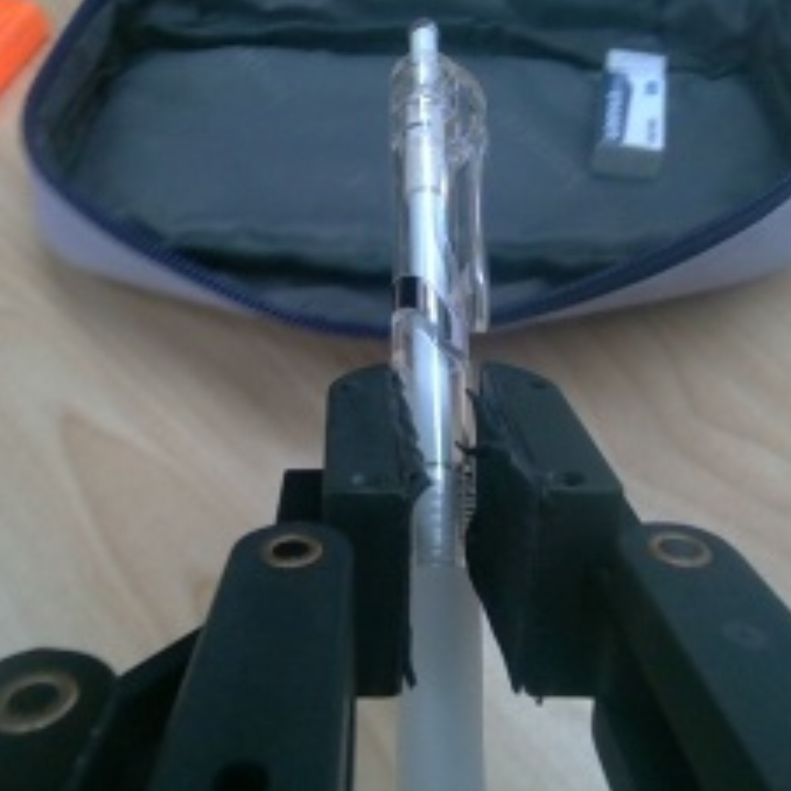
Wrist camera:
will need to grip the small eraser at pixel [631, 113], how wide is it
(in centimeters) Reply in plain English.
The small eraser at pixel [631, 113] is roughly 1.7 cm across.
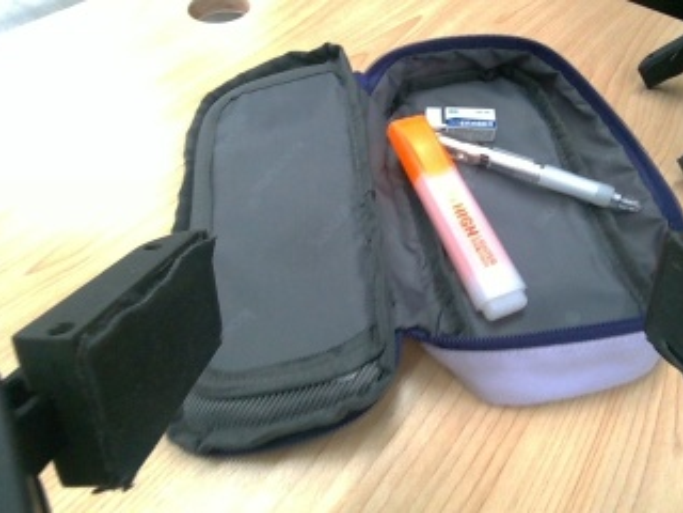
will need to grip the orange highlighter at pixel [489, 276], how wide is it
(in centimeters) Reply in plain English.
The orange highlighter at pixel [489, 276] is roughly 2.4 cm across.
